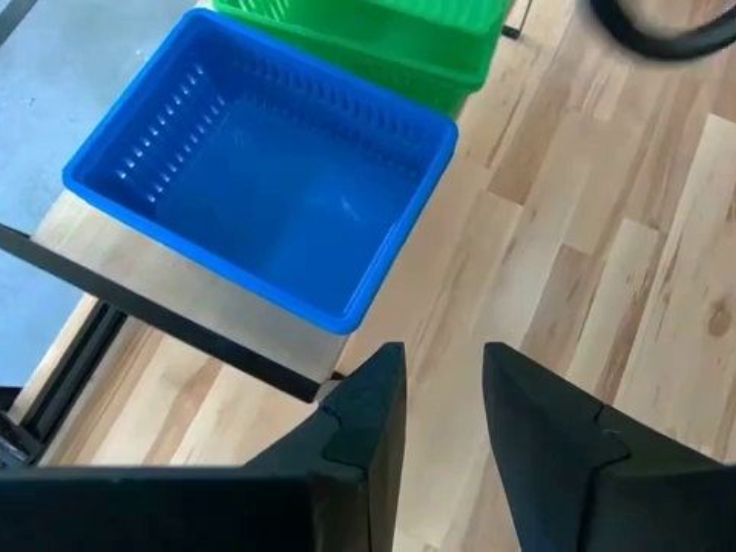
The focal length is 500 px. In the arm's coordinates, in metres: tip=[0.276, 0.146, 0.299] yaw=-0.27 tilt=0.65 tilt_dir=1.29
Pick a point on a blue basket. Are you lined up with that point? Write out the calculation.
Blue basket: at (255, 158)
Going straight down, the gripper lands at: (417, 418)
Offset right in the image ≈ -0.100 m
Offset up in the image ≈ 0.144 m
Image right, in the arm's axes = (cos(yaw), sin(yaw)) = (cos(-0.27), sin(-0.27)) = (0.964, -0.267)
Image up, in the arm's axes = (-sin(yaw), cos(yaw)) = (0.267, 0.964)
Move = offset right × image right + offset up × image up = -0.100 × (0.964, -0.267) + 0.144 × (0.267, 0.964) = (-0.058, 0.166) m
Goal = tip + move = (0.276, 0.146) + (-0.058, 0.166) = (0.218, 0.312) m
Length of the move = √((-0.058)² + 0.166²) = 0.176 m
Lined up (within 0.02 m)? 0.176 ≥ 0.02, so no
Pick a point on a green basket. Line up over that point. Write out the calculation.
Green basket: at (414, 45)
Going straight down, the gripper lands at: (417, 418)
Offset right in the image ≈ -0.005 m
Offset up in the image ≈ 0.187 m
Image right, in the arm's axes = (cos(yaw), sin(yaw)) = (cos(-0.27), sin(-0.27)) = (0.964, -0.267)
Image up, in the arm's axes = (-sin(yaw), cos(yaw)) = (0.267, 0.964)
Move = offset right × image right + offset up × image up = -0.005 × (0.964, -0.267) + 0.187 × (0.267, 0.964) = (0.045, 0.182) m
Goal = tip + move = (0.276, 0.146) + (0.045, 0.182) = (0.321, 0.328) m
Length of the move = √(0.045² + 0.182²) = 0.187 m
Lined up before the move (within 0.02 m)? 0.187 ≥ 0.02, so no
